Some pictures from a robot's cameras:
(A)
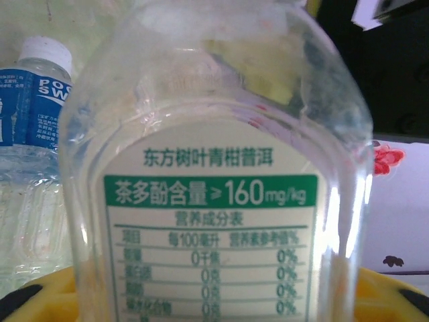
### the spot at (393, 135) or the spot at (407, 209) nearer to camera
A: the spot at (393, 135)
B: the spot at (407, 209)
A

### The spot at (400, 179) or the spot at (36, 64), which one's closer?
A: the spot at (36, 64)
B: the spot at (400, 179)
A

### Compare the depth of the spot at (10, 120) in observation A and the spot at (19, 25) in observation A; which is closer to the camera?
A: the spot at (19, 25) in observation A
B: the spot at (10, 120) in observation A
B

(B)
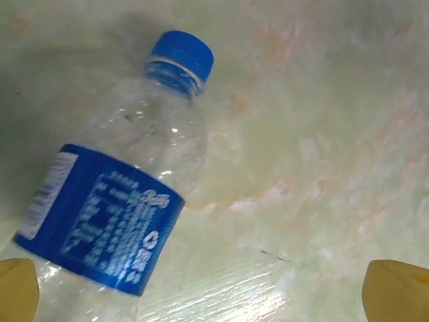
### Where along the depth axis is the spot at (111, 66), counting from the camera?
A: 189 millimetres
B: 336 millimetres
A

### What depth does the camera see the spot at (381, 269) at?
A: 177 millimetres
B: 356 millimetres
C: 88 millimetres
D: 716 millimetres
C

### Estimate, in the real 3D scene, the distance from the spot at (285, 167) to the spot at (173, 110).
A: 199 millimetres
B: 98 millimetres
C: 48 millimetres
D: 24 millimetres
B

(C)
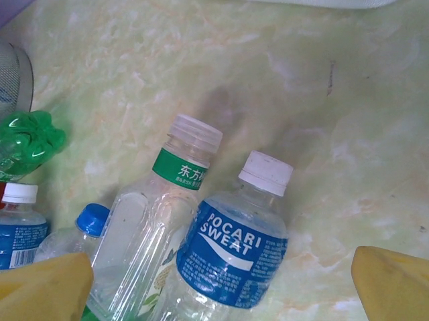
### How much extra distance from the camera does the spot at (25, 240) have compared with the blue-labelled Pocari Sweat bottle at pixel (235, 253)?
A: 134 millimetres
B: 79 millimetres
A

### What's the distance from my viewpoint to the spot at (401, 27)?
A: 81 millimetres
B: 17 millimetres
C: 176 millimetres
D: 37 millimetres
C

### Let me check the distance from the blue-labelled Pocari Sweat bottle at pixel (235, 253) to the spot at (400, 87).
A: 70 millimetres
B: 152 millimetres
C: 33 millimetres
B

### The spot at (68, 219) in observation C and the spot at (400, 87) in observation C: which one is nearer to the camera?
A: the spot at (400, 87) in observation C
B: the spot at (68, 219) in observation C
A

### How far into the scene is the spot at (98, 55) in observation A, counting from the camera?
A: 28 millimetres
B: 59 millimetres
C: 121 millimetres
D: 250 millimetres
D

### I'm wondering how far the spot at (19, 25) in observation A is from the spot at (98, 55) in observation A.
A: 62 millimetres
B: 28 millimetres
A

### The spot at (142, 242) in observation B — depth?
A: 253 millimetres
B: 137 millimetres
B

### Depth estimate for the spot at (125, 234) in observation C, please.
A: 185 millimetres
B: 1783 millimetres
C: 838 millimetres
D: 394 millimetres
A

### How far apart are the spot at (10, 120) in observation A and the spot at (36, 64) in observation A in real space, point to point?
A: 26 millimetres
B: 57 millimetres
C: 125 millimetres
B

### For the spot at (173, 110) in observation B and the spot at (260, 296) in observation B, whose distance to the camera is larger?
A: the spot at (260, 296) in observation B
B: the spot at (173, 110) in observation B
A

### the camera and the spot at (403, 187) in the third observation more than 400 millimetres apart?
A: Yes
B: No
B

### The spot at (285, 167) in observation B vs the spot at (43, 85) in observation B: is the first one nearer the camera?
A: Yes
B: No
B

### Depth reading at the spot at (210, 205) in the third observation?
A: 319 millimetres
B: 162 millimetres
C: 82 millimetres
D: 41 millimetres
B

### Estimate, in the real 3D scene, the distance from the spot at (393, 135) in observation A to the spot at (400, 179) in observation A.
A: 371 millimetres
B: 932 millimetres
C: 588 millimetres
C

